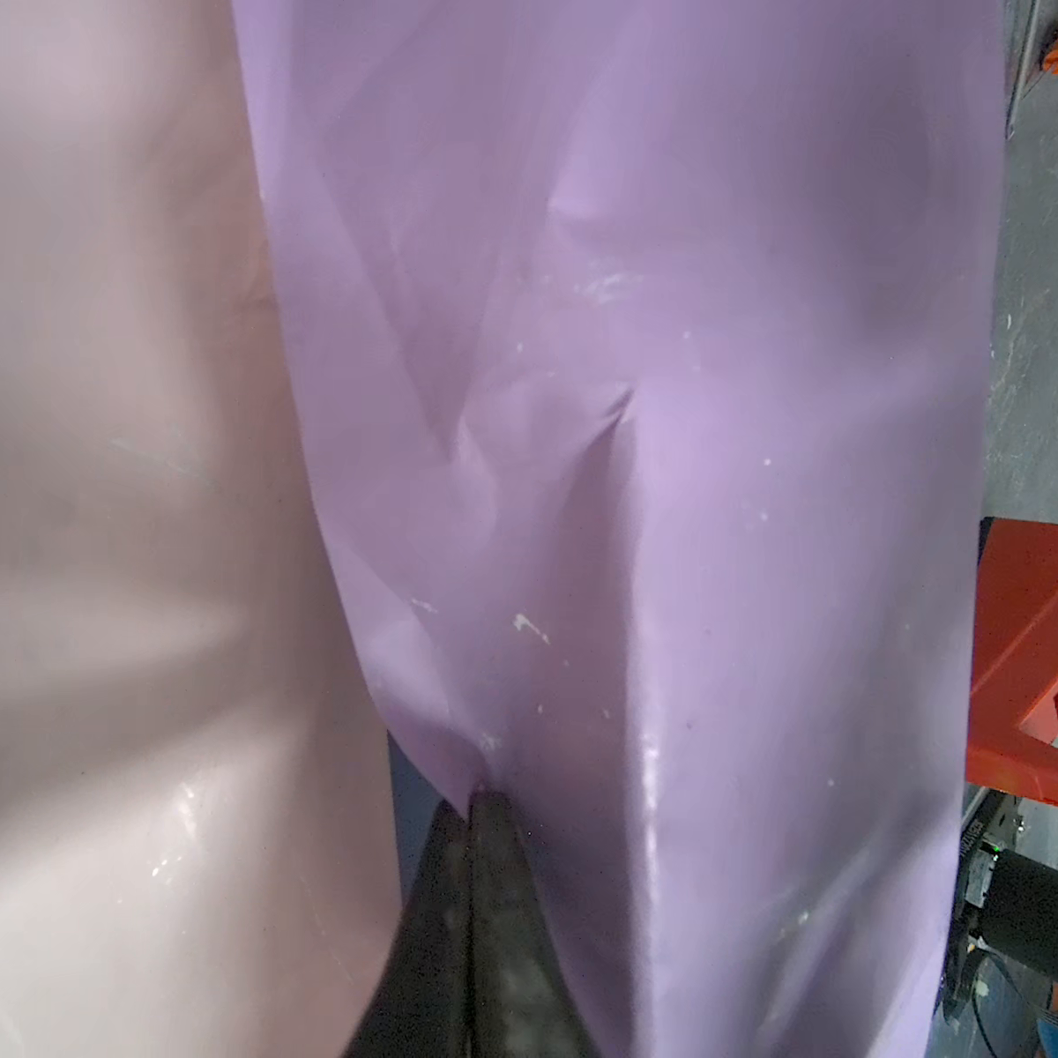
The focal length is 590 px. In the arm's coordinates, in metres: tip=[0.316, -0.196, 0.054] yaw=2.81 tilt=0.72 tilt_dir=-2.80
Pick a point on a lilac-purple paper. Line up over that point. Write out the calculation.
Lilac-purple paper: pixel (636, 229)
Spot straight below the gripper: (347, 736)
Error right in the picture: about -0.005 m, ignoring height (the point only appears right of the landing spot because of the viewpoint)
Error up in the picture: about 0.078 m
Picture right, in the arm's axes = (cos(yaw), sin(yaw)) = (cos(2.81), sin(2.81)) = (-0.946, 0.326)
Picture up, in the arm's axes = (-sin(yaw), cos(yaw)) = (-0.326, -0.946)
Move = error right * picture right + error up * picture up = -0.005 * (-0.946, 0.326) + 0.078 * (-0.326, -0.946) = (-0.021, -0.075) m
New position = tip + move = (0.316, -0.196) + (-0.021, -0.075) = (0.295, -0.271) m
Distance to move = sqrt((-0.021)^2 + (-0.075)^2) = 0.078 m
Lined up to begin with (within 0.02 m)? 0.078 >= 0.02, so no
